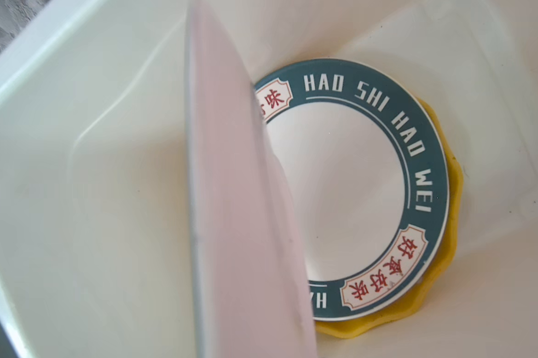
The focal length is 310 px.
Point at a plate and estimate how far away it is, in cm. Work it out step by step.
Location: (354, 135)
Edge pixels: (333, 59), (396, 299)
Size in the image = √((396 − 333)² + (299 − 59)²) = 248 px
Actual size ≈ 16.5 cm
Depth = focal length × actual size ÷ size in the image = 310 × 16.5 ÷ 248 = 20.6 cm
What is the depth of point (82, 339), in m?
0.163
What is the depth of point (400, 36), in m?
0.250
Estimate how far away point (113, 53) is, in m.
0.139
